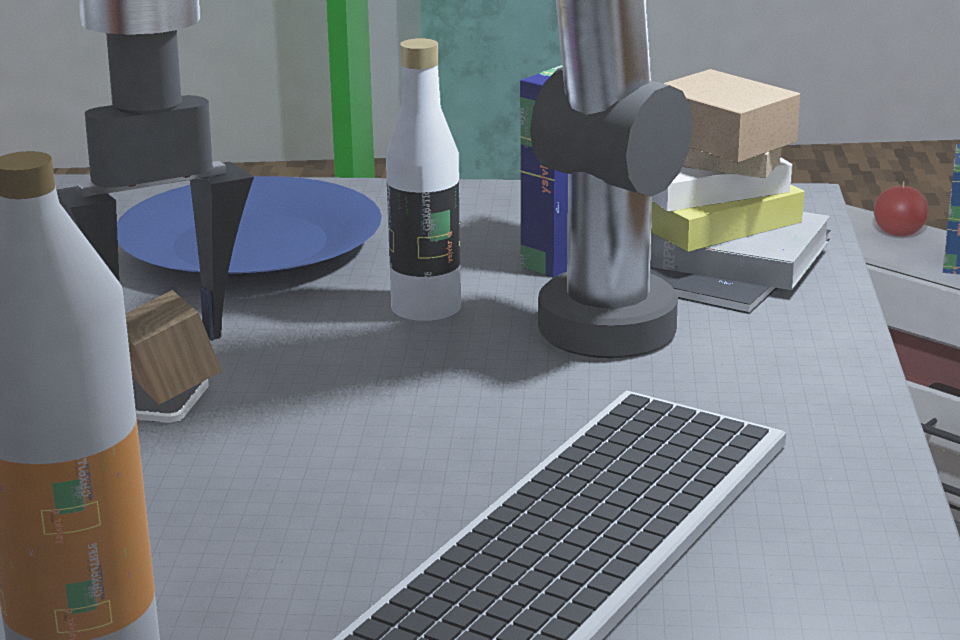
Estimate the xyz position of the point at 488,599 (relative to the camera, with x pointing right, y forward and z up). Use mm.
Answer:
(5, 1054, -169)

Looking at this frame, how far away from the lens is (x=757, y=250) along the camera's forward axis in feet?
4.932

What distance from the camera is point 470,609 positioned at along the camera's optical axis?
41.23 inches

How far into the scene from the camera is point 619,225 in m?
1.369

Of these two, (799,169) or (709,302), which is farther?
(799,169)

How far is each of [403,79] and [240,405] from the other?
0.970ft

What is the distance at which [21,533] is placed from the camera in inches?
37.46

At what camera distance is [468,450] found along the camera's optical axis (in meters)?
1.259

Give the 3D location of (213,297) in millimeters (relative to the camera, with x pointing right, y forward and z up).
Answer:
(-164, 1068, 14)

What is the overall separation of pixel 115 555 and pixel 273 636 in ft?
0.417

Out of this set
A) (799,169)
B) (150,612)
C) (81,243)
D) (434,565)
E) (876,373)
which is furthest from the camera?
(799,169)

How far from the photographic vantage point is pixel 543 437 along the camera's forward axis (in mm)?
1275

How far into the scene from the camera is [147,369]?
1.047 metres

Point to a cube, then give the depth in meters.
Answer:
[169,347], 1.049 meters

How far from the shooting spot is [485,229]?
1653mm

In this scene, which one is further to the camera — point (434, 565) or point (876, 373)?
point (876, 373)

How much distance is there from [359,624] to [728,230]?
0.618 meters

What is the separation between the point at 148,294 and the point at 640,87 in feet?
1.583

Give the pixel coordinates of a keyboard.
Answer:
(580, 530)
